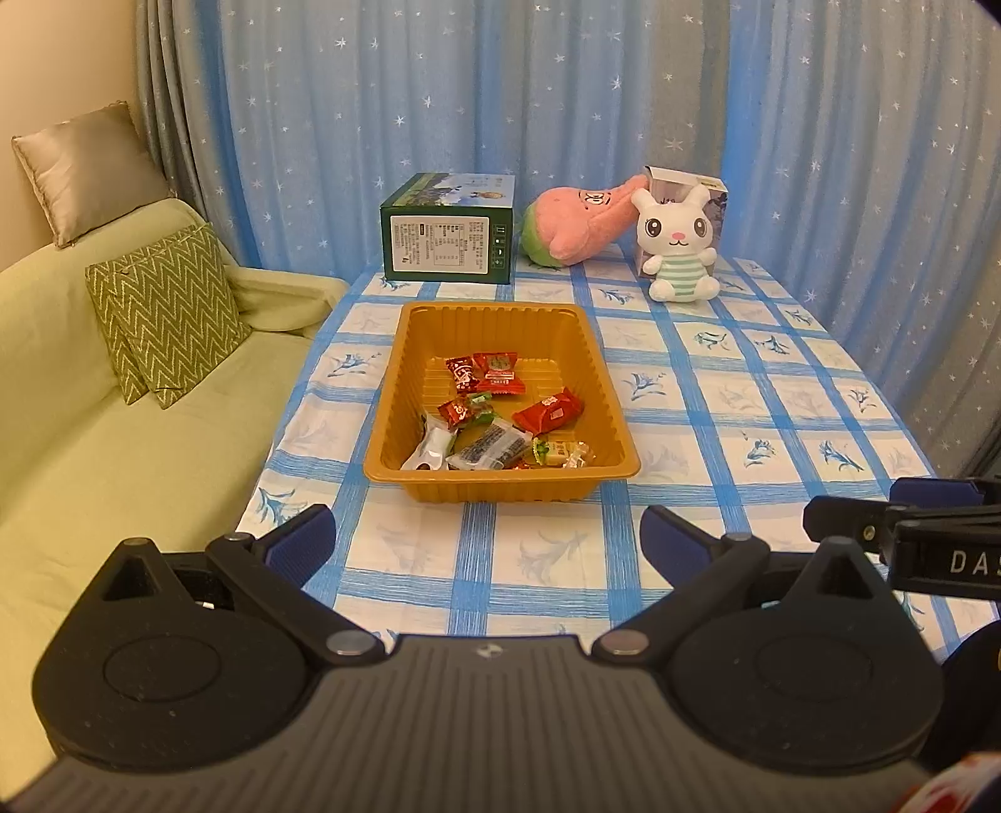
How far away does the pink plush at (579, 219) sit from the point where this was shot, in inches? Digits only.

28.5

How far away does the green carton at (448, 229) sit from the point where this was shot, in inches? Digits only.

26.8

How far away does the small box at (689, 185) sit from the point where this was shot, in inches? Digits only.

25.9

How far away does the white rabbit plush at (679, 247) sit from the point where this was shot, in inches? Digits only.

25.6

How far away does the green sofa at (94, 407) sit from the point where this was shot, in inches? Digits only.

36.3

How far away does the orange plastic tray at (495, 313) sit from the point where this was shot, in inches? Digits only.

21.6

